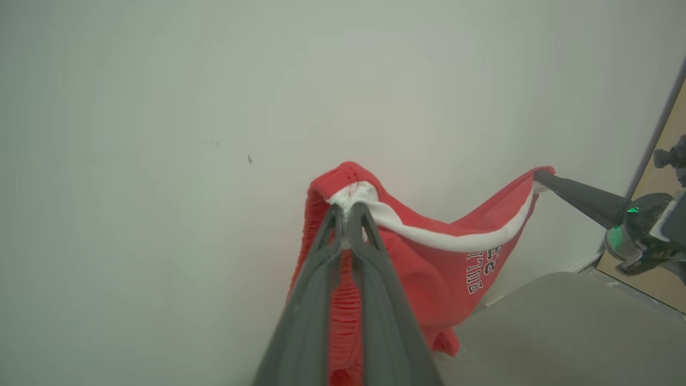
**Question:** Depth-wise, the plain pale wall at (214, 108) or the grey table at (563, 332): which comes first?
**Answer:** plain pale wall

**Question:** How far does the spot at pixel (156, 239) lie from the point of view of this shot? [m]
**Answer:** 0.246

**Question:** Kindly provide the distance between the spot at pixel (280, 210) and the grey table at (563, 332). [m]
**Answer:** 0.579

